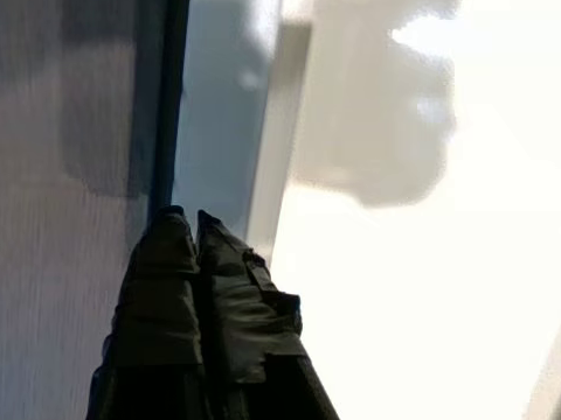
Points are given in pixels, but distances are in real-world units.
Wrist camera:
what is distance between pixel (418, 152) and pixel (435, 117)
About 0.014 meters.
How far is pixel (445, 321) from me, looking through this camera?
About 0.327 meters.
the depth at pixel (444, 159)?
It's 0.294 meters away.
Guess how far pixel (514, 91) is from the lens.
Maybe 0.285 meters.
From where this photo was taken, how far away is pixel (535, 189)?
The depth is 0.301 meters.
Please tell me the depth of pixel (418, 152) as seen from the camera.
I'd say 0.292 meters.
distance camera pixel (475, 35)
Its depth is about 0.275 meters.
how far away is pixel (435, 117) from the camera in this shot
Somewhere near 0.286 meters.
